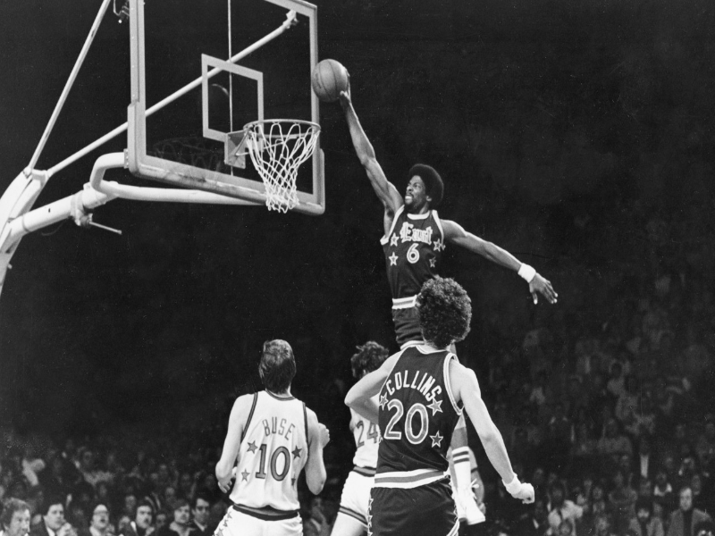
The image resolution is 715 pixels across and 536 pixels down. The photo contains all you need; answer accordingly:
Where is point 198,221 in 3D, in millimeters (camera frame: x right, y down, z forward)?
(-1643, -477, 10258)

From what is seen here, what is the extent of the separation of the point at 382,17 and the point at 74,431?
17.3ft

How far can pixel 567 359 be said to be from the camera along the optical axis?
10.4m

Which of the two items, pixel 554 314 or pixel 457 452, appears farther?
pixel 554 314

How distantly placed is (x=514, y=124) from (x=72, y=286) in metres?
4.92

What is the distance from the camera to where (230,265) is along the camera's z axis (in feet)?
33.6

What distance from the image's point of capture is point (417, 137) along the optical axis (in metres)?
10.6

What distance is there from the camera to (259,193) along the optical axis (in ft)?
22.8

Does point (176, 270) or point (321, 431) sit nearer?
point (321, 431)

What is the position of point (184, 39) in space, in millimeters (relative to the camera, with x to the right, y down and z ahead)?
(-1742, -2301, 9977)

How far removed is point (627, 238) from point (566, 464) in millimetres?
2508

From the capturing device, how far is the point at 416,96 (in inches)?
418

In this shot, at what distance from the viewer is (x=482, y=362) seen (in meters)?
10.2

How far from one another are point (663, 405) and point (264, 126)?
16.7 feet

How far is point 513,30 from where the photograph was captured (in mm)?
10789

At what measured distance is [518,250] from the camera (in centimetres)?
1053

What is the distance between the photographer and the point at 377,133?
10.5m

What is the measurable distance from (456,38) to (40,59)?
4323 millimetres

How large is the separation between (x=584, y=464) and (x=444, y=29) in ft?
15.9

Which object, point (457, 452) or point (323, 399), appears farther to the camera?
point (323, 399)

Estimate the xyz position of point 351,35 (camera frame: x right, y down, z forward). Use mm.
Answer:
(-62, -2469, 10500)
